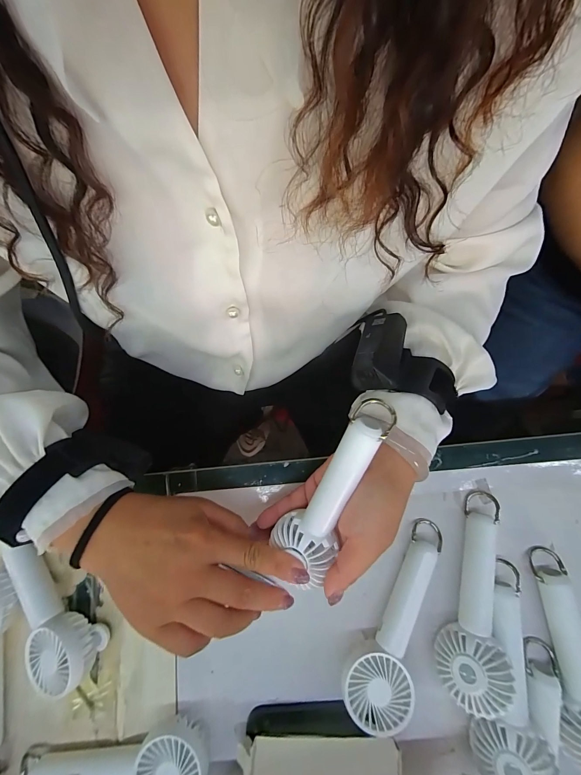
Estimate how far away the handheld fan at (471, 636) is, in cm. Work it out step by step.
Edges: (469, 491), (488, 719)
Actual span ≈ 19.7 cm
Apparent span = √((488 - 469)² + (719 - 491)²) = 229 px
Focal length ≈ 310 px
Distance = focal length · actual span / apparent span = 310 · 19.7 / 229 = 26.7 cm
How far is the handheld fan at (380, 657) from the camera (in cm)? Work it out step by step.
Edges: (416, 519), (378, 737)
Actual span ≈ 19.7 cm
Apparent span = √((416 - 378)² + (737 - 519)²) = 221 px
Distance = focal length · actual span / apparent span = 310 · 19.7 / 221 = 27.6 cm
